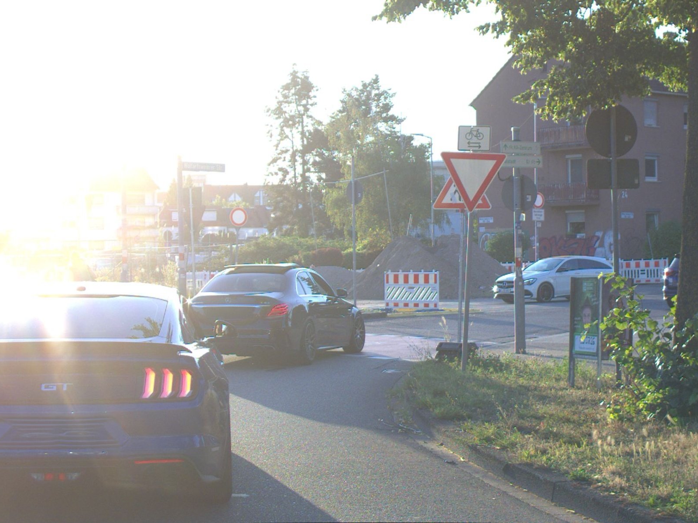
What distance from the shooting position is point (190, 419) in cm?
818

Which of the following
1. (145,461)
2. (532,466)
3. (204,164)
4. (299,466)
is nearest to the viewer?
(145,461)

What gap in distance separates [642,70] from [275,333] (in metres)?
6.84

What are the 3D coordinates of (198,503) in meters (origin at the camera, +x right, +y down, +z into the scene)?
(-0.89, 1.42, 8.81)

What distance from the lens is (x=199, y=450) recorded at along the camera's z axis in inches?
322

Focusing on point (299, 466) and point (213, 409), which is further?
point (299, 466)

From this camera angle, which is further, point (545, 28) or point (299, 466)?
point (545, 28)

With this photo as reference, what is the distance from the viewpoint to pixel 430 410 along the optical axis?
14.1 m

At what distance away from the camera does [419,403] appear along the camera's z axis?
14853 millimetres

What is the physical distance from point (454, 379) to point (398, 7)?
4.65 meters

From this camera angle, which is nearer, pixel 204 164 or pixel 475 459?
pixel 475 459

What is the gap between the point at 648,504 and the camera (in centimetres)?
860

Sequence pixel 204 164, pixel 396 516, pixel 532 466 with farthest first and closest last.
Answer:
pixel 204 164 > pixel 532 466 > pixel 396 516

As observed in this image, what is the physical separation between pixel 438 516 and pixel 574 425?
13.6 ft

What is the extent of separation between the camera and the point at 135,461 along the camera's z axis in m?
8.02

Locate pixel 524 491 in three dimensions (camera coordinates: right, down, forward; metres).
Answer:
(1.18, 1.53, 9.99)

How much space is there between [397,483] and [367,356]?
13317 millimetres

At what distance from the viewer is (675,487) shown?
9187 mm

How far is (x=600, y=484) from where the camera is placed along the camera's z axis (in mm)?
9317

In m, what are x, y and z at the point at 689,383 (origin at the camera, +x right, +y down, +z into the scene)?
(2.95, 1.05, 12.92)

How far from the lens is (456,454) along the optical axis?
11861 millimetres

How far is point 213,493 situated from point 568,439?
13.1ft

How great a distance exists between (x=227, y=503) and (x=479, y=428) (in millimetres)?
4077
